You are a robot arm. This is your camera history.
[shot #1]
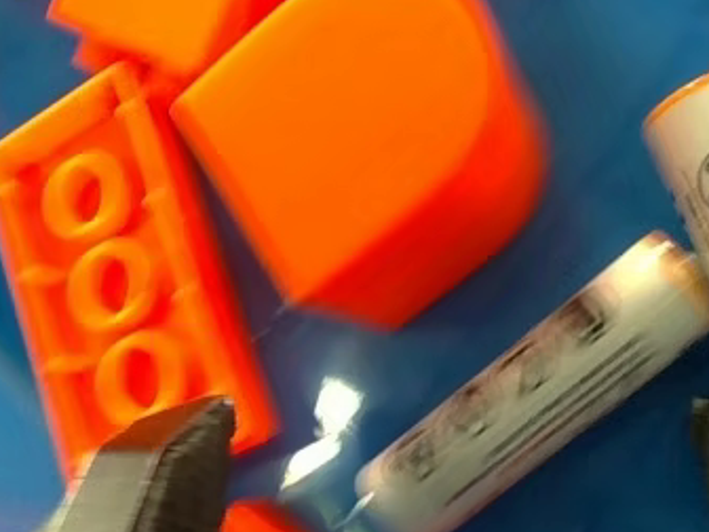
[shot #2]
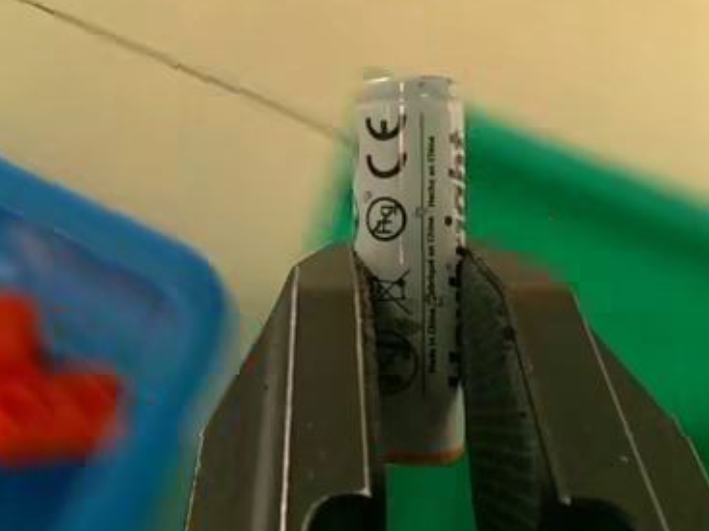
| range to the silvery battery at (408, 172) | 8.9 centimetres. |
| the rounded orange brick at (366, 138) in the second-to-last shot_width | 3.7 centimetres. |
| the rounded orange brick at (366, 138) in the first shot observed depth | 9.3 centimetres. |
